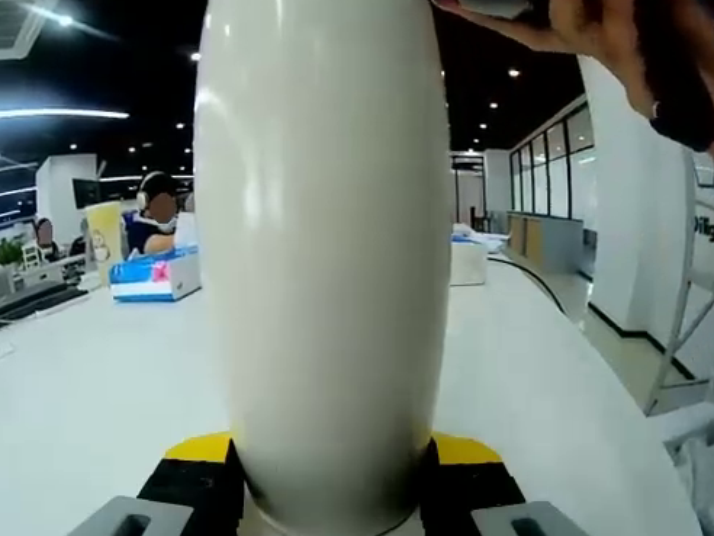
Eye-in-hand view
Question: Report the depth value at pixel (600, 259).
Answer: Approximately 92.6 inches.

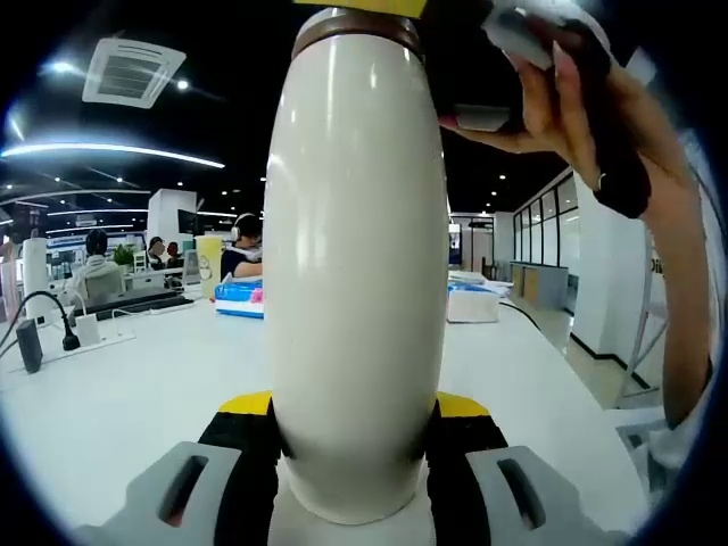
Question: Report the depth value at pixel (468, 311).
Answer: Approximately 15.3 inches.

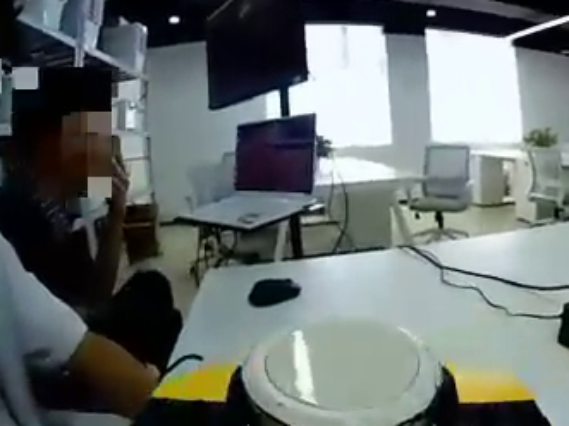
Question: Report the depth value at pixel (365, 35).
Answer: Approximately 176.9 inches.

